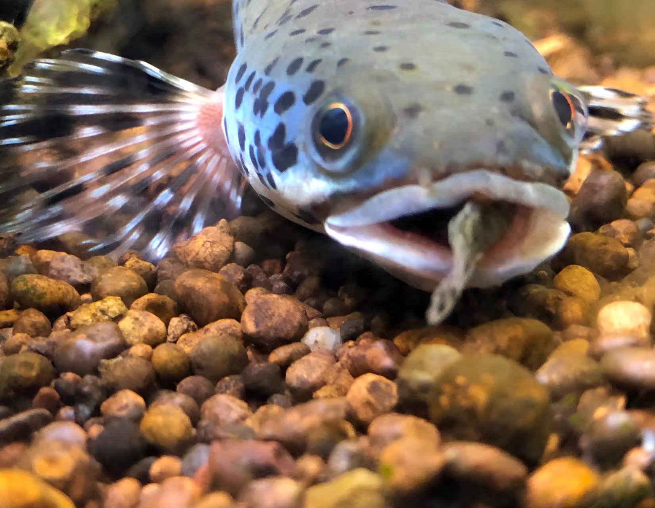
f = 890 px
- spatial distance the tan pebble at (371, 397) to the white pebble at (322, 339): 2.2 cm
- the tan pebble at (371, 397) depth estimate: 11.3 cm
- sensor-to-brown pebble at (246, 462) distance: 9.7 cm
